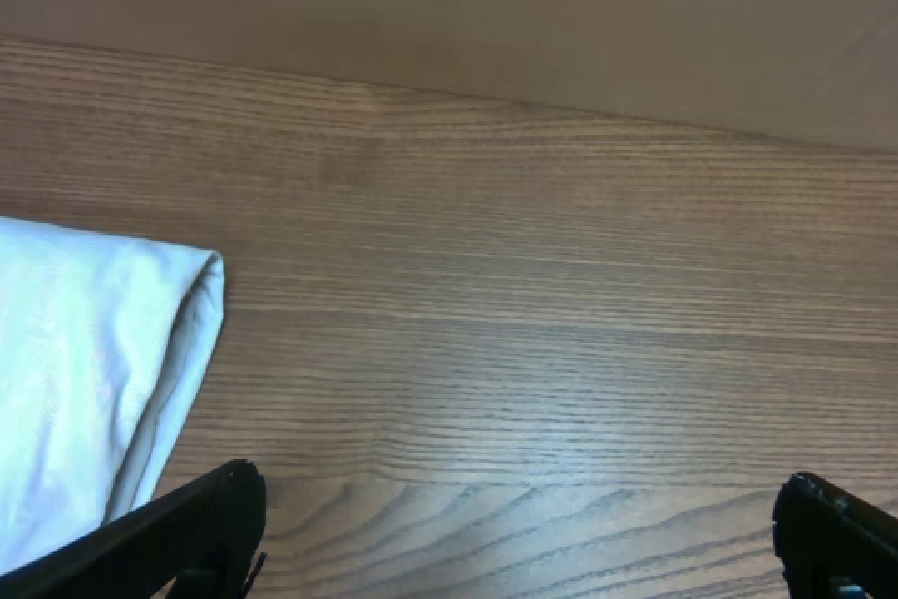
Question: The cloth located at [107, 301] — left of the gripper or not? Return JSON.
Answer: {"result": true}

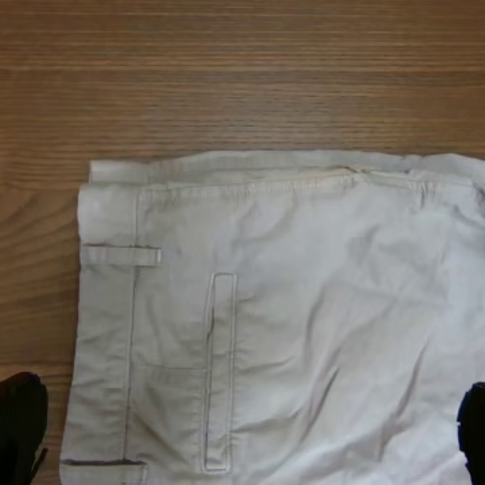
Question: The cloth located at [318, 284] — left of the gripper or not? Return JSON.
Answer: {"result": false}

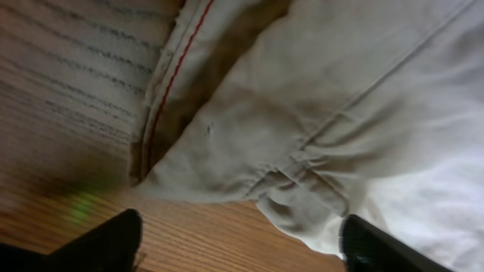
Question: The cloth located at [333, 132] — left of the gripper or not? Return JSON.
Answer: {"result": false}

